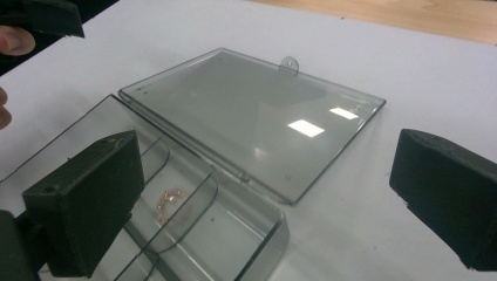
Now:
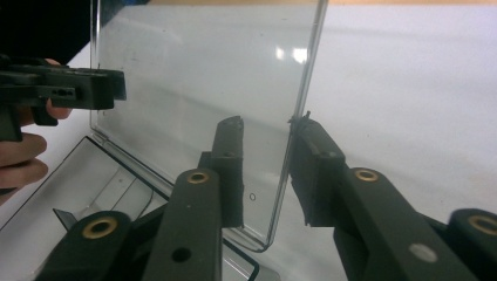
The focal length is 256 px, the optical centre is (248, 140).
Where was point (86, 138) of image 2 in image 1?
[111, 96]
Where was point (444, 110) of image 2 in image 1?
[438, 121]
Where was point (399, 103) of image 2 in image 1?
[401, 110]
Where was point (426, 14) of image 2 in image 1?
[431, 41]
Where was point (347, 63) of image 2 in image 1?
[360, 71]
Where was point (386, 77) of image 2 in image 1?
[392, 88]
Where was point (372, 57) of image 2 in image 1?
[382, 69]
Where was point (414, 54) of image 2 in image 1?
[418, 72]
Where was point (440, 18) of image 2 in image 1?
[442, 46]
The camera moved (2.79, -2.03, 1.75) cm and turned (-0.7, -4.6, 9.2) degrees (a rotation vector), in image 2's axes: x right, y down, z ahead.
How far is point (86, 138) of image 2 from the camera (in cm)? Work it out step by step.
Match in image 1: (111, 96)
Lens distortion: small
Corrected for the turn = (111, 96) rotated by (0.7, 4.6, -9.2) degrees = (131, 115)
Disparity in x = 131 - 86 = 45 px
Pixels from centre = 131 - 248 = -117 px
Depth = (focal length * move right - pixels from centre * move ahead) / disparity = (256 * 2.79 - (-117) * 1.75) / 45 = (714.24 - (-204.75)) / 45 = 918.99 / 45 = 20.4 cm
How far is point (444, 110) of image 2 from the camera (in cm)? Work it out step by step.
Match in image 1: (438, 121)
Lens distortion: small
Corrected for the turn = (438, 121) rotated by (0.7, 4.6, -9.2) degrees = (466, 83)
Disparity in y = 83 - 110 = -27 px
Pixels from centre = 83 - 140 = -57 px
Depth = (focal length * move down - pixels from centre * move ahead) / disparity = (256 * (-2.03) - (-57) * 1.75) / (-27) = (-519.68 - (-99.75)) / (-27) = -419.93 / (-27) = 15.6 cm
